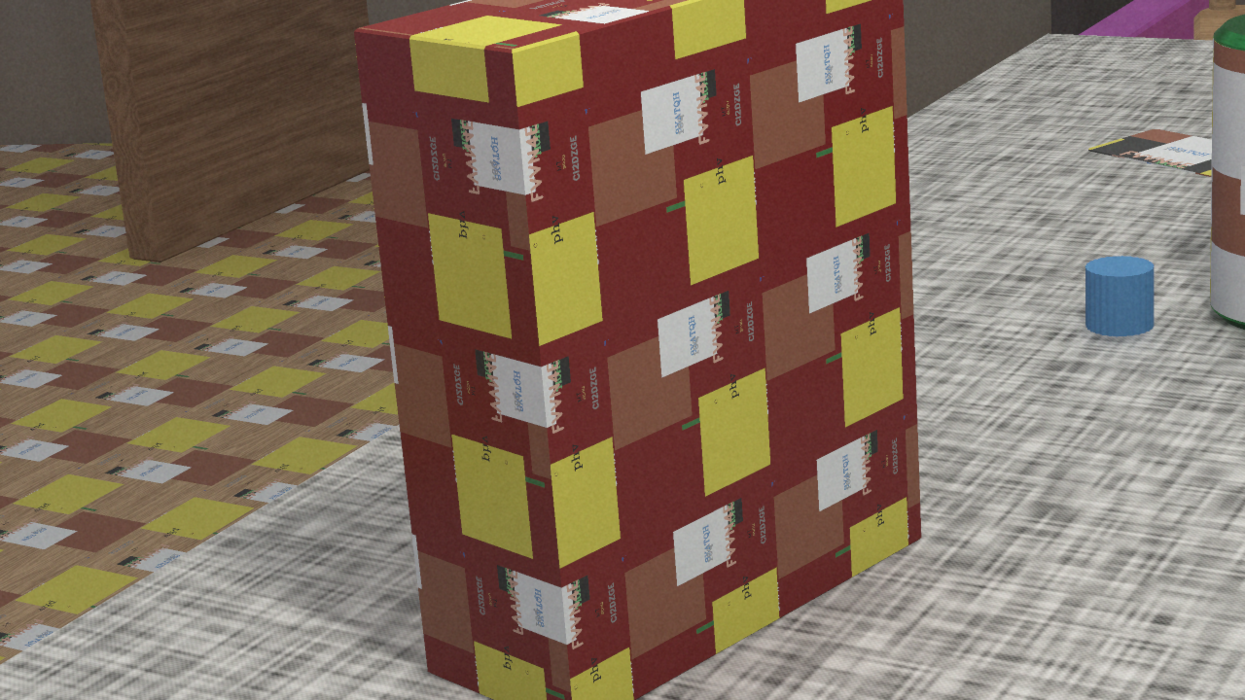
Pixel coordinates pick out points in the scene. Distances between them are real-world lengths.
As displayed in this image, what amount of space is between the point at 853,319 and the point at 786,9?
0.11m

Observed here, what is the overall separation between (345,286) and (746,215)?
2674 millimetres

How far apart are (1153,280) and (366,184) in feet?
9.79

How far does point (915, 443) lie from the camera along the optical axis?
0.75 metres

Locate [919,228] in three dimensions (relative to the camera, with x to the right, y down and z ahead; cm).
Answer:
(14.3, -5.8, 110.2)

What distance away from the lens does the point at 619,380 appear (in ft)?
2.11

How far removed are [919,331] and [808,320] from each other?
0.27 metres

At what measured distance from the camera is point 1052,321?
3.159ft

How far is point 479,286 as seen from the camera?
2.064 feet

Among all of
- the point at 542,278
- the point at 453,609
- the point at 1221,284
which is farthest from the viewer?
the point at 1221,284

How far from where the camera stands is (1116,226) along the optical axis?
3.553ft

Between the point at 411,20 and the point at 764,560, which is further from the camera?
the point at 764,560

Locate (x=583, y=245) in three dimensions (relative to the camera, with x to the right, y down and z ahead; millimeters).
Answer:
(-11, -29, 623)

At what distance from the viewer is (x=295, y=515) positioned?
2.712 feet

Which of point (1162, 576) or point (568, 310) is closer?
point (568, 310)

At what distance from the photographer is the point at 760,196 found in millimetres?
674

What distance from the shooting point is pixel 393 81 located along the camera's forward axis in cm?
62.9
